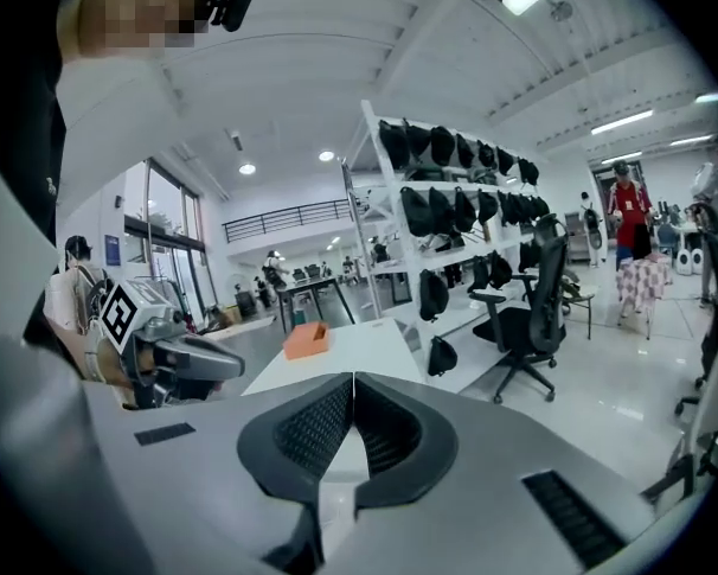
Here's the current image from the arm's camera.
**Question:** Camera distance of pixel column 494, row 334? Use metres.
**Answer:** About 1.024 m.

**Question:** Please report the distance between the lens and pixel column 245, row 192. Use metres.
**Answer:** About 4.560 m.

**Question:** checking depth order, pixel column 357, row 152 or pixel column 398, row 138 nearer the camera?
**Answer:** Pixel column 398, row 138.

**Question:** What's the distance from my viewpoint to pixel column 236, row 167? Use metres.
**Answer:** About 3.943 m.

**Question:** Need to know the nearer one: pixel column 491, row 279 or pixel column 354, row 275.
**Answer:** Pixel column 491, row 279.

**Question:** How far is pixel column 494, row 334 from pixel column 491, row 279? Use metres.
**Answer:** About 0.379 m.

